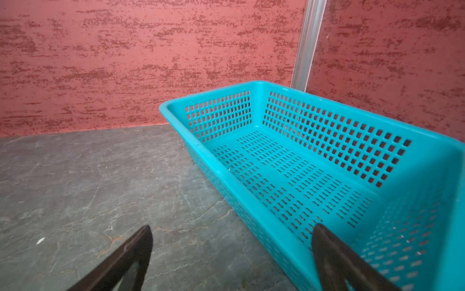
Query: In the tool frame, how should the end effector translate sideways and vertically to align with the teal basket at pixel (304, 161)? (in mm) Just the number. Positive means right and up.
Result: 148, -86
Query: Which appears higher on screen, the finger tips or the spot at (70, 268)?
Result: the finger tips
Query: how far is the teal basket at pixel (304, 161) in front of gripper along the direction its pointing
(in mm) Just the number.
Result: 203
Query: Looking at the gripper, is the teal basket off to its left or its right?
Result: right
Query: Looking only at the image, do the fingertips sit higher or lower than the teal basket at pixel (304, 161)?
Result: lower
